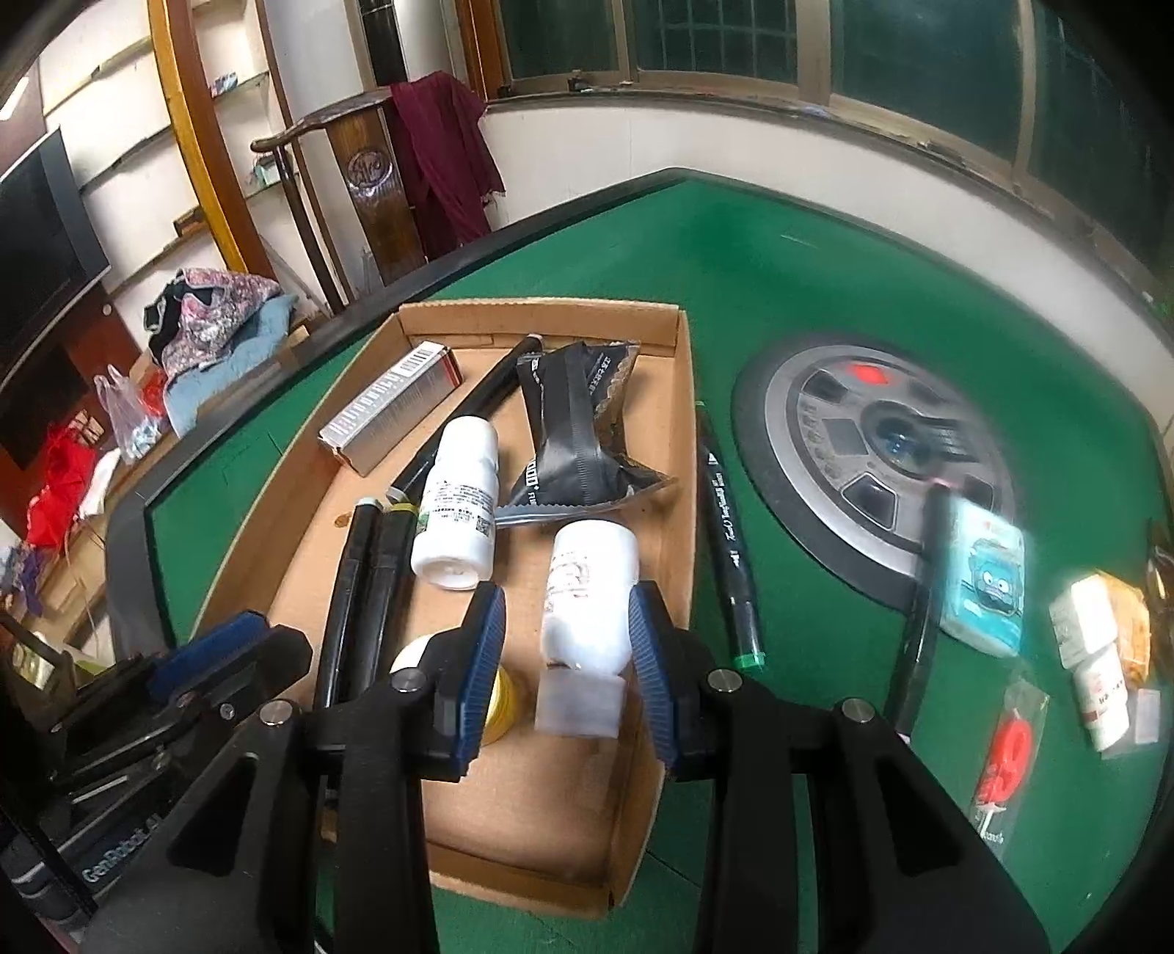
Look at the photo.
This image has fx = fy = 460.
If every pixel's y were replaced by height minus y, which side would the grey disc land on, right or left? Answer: right
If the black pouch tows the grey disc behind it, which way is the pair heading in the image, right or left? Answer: left
